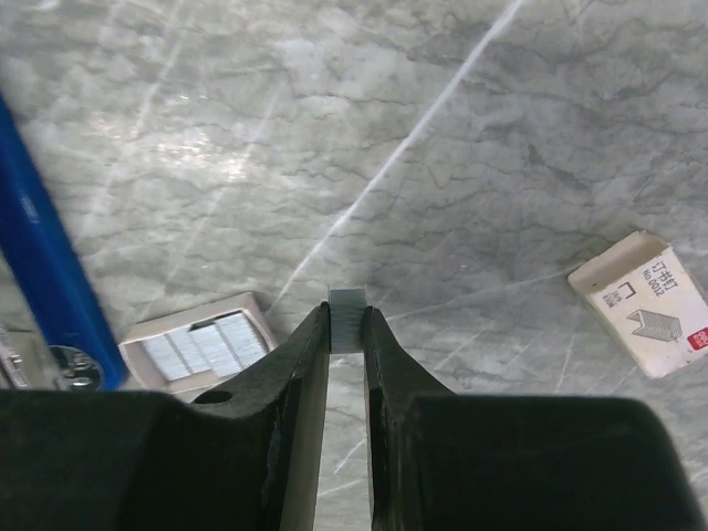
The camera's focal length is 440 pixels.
[INFO] fingertip-to-stapler @ (44, 277) lateral offset: Left by 11.6 centimeters
[INFO] fingertip-to-small open tray @ (257, 313) lateral offset: Left by 3.6 centimeters
[INFO] TCP approach offset of the stapler @ (44, 277): 1.9 centimeters
